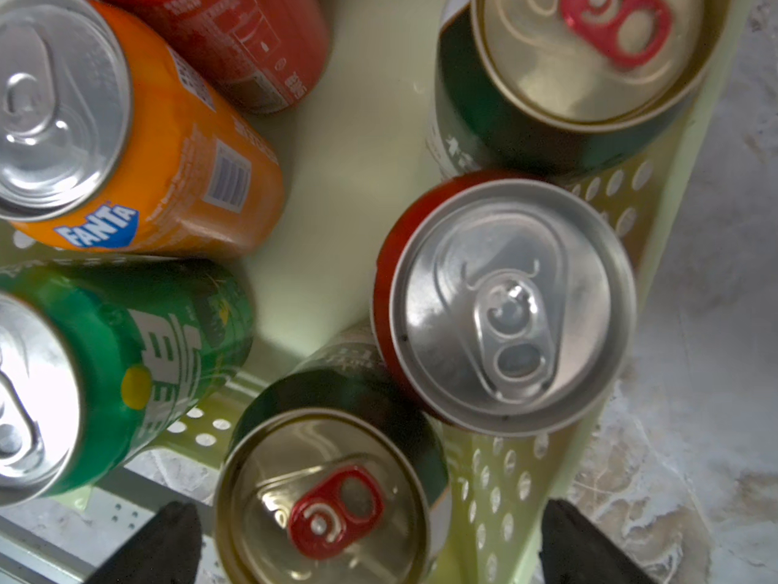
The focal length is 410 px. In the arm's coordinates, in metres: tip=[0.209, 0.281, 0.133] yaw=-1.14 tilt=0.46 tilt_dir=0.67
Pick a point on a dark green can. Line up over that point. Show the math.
Dark green can: at (325, 520)
Where the gripper would land: (375, 512)
Offset right in the image ≈ -0.012 m
Offset up in the image ≈ -0.002 m
Image right, in the arm's axes = (cos(yaw), sin(yaw)) = (cos(-1.14), sin(-1.14)) = (0.418, -0.909)
Image up, in the arm's axes = (-sin(yaw), cos(yaw)) = (0.909, 0.418)
Move = offset right * image right + offset up * image up = -0.012 * (0.418, -0.909) + (-0.002) * (0.909, 0.418) = (-0.007, 0.010) m
Goal = tip + move = (0.209, 0.281) + (-0.007, 0.010) = (0.202, 0.291) m
Length of the move = sqrt((-0.007)^2 + 0.010^2) = 0.012 m
Lined up already (within 0.02 m)? 0.012 < 0.02, so yes
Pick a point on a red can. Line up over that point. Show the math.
Red can: at (510, 302)
Where the gripper would land: (375, 512)
Offset right in the image ≈ 0.031 m
Offset up in the image ≈ 0.048 m
Image right, in the arm's axes = (cos(yaw), sin(yaw)) = (cos(-1.14), sin(-1.14)) = (0.418, -0.909)
Image up, in the arm's axes = (-sin(yaw), cos(yaw)) = (0.909, 0.418)
Move = offset right * image right + offset up * image up = 0.031 * (0.418, -0.909) + 0.048 * (0.909, 0.418) = (0.057, -0.008) m
Goal = tip + move = (0.209, 0.281) + (0.057, -0.008) = (0.266, 0.273) m
Length of the move = sqrt(0.057^2 + (-0.008)^2) = 0.058 m
Lined up already (within 0.02 m)? 0.058 >= 0.02, so no
